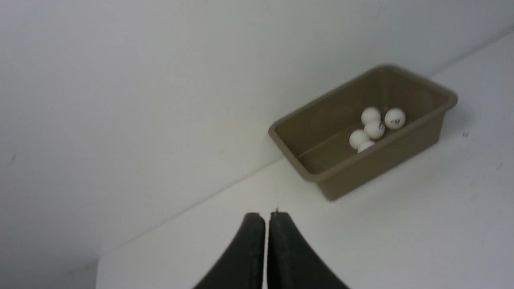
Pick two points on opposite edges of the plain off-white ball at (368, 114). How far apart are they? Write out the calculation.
Real size ≈ 4.1 cm
Edge pixels: (361, 118), (379, 111)
Size in the image = √((379 - 361)² + (118 - 111)²) = 19 px
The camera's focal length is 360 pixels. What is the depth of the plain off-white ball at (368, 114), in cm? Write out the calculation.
Depth = focal length × real size / size in the image = 360 × 4.1 / 19 = 77.7 cm
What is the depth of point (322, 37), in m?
0.72
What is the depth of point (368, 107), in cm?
80.9
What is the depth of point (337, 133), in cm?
80.8
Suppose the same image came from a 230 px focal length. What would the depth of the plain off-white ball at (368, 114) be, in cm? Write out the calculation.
Depth = focal length × real size / size in the image = 230 × 4.1 / 19 = 49.6 cm
